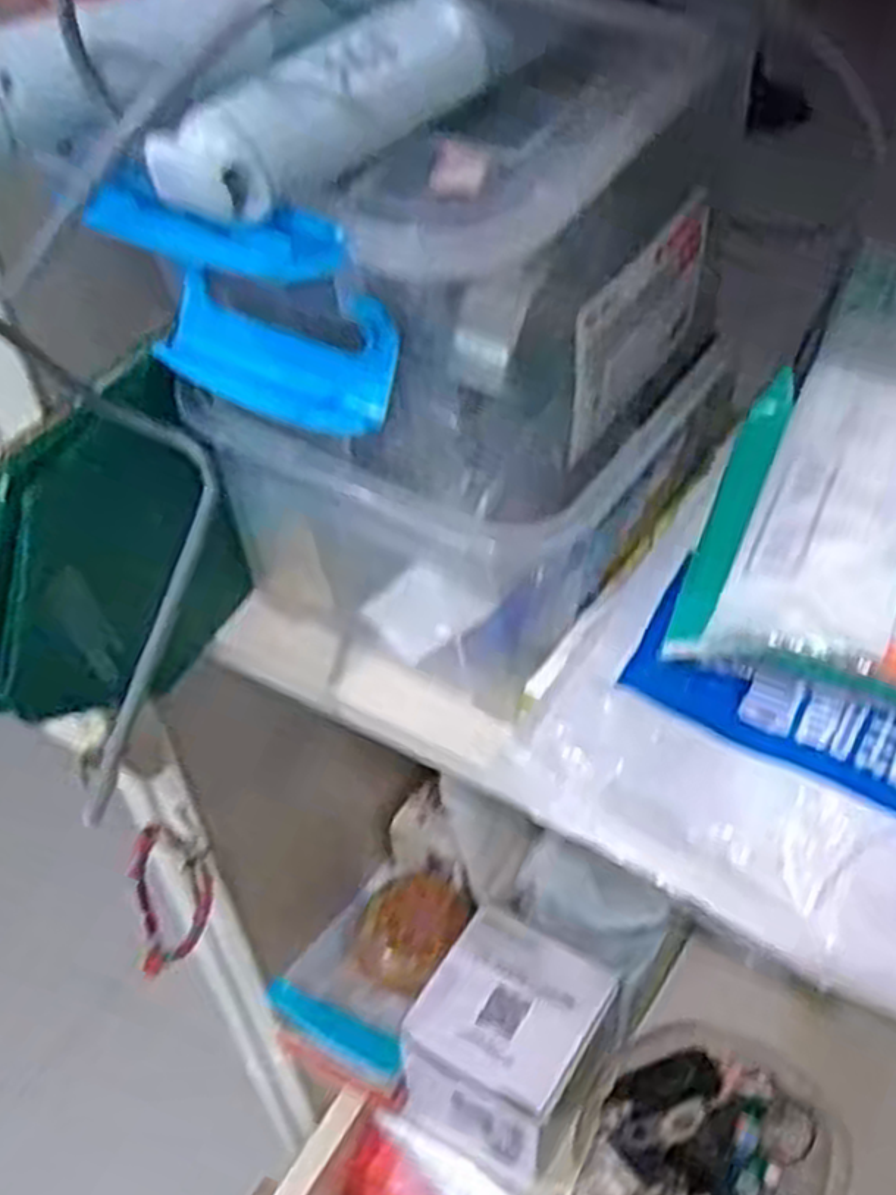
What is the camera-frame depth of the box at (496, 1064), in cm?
69.4
